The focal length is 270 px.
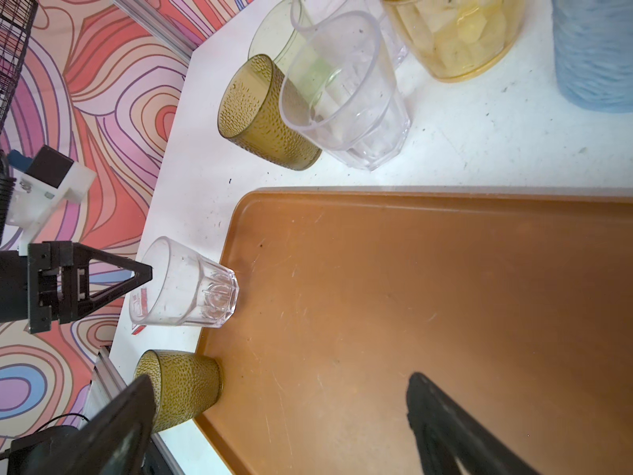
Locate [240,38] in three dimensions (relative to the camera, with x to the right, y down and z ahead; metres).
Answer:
(-0.145, -0.351, 0.484)

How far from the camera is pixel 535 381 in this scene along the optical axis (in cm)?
16.5

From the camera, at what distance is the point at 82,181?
0.218 m

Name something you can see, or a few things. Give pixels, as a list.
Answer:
- short clear faceted glass [186,288]
- short olive dimpled glass [181,386]

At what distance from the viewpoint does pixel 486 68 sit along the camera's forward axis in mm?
220

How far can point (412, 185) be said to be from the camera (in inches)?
9.17

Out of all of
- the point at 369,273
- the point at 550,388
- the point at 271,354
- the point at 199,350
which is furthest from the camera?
the point at 199,350

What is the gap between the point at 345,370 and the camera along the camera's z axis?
22.2 cm

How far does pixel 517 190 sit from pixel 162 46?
787 mm

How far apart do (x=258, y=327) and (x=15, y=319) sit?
0.211 meters

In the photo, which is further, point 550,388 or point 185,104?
point 185,104

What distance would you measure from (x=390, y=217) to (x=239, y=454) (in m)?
0.260

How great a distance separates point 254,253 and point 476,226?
0.715 ft

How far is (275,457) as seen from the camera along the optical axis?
0.238m

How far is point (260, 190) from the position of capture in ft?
1.130

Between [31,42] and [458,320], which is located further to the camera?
[31,42]

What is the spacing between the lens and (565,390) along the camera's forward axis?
0.158 m

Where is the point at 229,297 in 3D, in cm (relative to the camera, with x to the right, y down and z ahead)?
(-9.8, 6.2, 28.4)
